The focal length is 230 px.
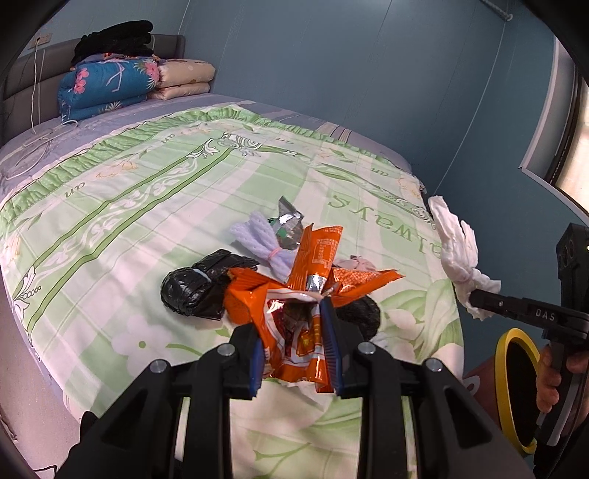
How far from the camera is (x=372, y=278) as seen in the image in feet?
0.507

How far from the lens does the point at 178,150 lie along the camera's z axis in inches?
20.72

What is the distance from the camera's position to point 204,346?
0.209m

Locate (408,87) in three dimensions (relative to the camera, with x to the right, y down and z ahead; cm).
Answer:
(79.4, -113.9, 113.0)

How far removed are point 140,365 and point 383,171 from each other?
0.881m

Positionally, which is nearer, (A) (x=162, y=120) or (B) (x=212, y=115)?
(A) (x=162, y=120)

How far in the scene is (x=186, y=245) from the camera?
12.03 inches

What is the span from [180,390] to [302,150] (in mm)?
763

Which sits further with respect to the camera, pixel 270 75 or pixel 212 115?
pixel 270 75

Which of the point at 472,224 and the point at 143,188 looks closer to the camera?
the point at 143,188

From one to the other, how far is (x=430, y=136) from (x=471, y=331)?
4.413ft

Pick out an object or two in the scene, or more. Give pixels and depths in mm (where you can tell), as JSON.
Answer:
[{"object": "black bag", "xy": [199, 287], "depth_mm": 221}, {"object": "silver wrapper", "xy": [289, 220], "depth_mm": 346}, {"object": "orange snack wrapper", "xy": [302, 305], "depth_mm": 116}, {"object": "lilac foam net", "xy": [261, 243]}, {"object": "yellow-rimmed bin", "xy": [515, 387]}]

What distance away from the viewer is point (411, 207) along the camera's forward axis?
0.636 metres

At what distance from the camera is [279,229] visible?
0.340 metres

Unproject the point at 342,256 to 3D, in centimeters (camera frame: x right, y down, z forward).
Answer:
(8.3, 1.0, 38.2)

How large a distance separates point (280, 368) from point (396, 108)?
1.736 meters

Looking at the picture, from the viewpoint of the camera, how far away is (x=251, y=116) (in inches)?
34.84

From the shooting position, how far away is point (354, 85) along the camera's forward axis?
126.4cm
